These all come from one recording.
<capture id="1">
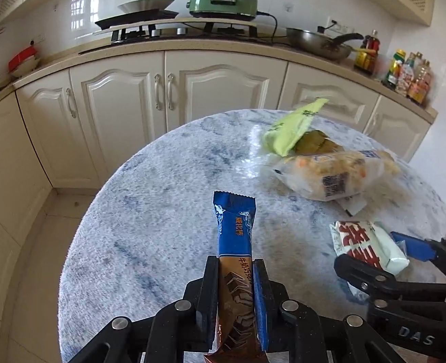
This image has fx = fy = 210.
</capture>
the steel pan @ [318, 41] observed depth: 67.4 centimetres
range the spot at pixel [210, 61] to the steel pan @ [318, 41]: 47.0 centimetres
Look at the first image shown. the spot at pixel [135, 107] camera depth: 73.0 centimetres
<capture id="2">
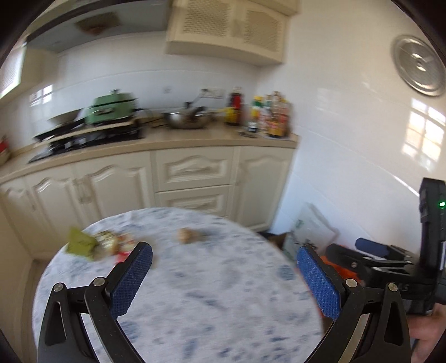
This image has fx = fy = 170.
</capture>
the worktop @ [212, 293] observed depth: 25.8 centimetres
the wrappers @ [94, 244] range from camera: 29.4 centimetres
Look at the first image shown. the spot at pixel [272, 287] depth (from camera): 8.7 centimetres
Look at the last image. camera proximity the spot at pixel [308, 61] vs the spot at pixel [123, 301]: the spot at pixel [123, 301]
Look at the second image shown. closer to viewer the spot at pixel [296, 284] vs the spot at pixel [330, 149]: the spot at pixel [296, 284]
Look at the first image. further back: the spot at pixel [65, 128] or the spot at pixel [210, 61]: the spot at pixel [65, 128]
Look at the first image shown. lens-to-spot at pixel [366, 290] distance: 9.9 centimetres
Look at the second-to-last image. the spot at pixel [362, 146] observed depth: 31.1 centimetres
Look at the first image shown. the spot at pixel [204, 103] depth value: 72.8 centimetres
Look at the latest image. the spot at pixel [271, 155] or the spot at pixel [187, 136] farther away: the spot at pixel [271, 155]
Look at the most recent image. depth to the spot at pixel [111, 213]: 81.2 centimetres
